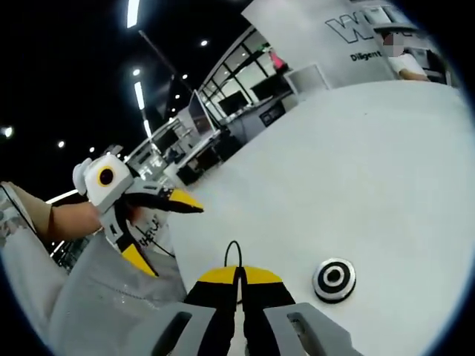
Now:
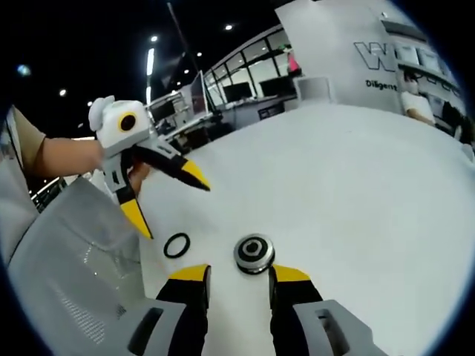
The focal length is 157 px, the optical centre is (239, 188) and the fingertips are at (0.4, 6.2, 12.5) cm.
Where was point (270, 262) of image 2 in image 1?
[352, 284]
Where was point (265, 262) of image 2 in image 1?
[349, 287]
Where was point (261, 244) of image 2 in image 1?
[343, 270]
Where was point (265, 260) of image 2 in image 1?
[350, 287]
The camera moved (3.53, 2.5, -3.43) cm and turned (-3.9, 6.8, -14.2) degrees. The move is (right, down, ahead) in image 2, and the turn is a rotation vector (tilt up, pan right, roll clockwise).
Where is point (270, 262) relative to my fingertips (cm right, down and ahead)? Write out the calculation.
In image 1: (352, 284)
Lens distortion: too large to triangulate
Estimated depth ≈ 14.4 cm
Right of the camera ≈ 3.1 cm
Down from the camera ≈ 7.4 cm
From the fingertips = (right, down, depth) − fingertips = (3.1, 7.4, 14.4) − (0.4, 6.2, 12.5) = (2.7, 1.2, 1.9) cm
Would closing now pinch that exact spot? no
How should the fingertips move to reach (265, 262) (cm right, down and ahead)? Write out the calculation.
In image 1: (349, 287)
Lens distortion: too large to triangulate
Estimated depth ≈ 13.9 cm
Right of the camera ≈ 2.5 cm
Down from the camera ≈ 7.2 cm
From the fingertips = (right, down, depth) − fingertips = (2.5, 7.2, 13.9) − (0.4, 6.2, 12.5) = (2.1, 1.0, 1.4) cm
Would closing now pinch that exact spot? maybe
